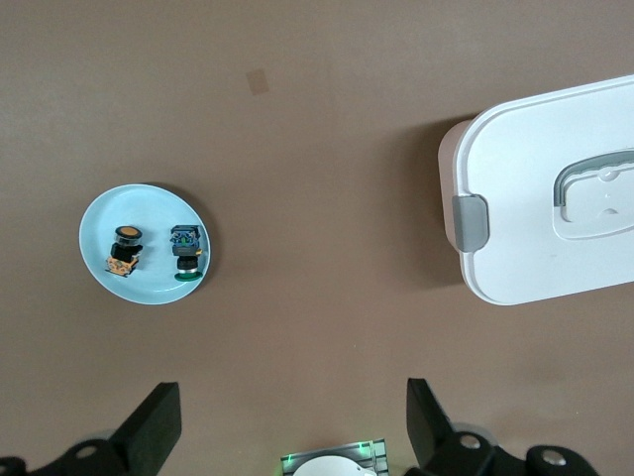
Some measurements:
For pixel 451,446 and pixel 224,218, which is farther from the camera?
pixel 224,218
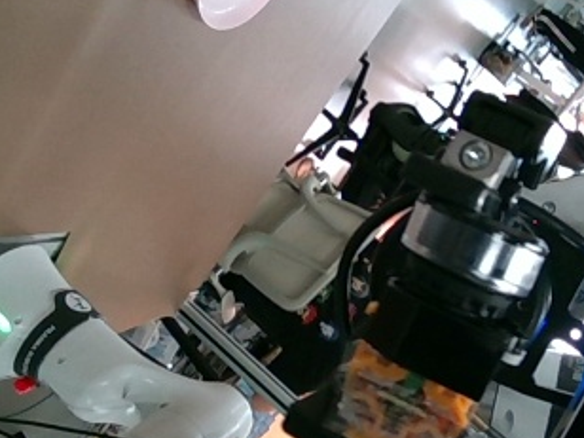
For pixel 184,317 and pixel 99,266, which is farther from the camera?
pixel 184,317
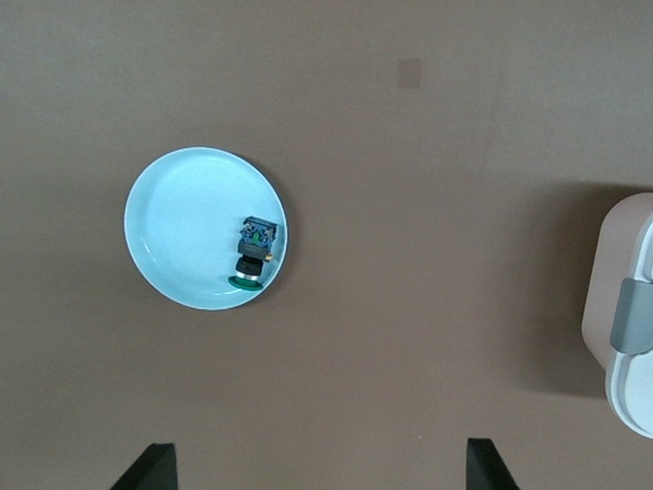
For pixel 323,184 and pixel 108,483, which is farther from the camera?
pixel 108,483
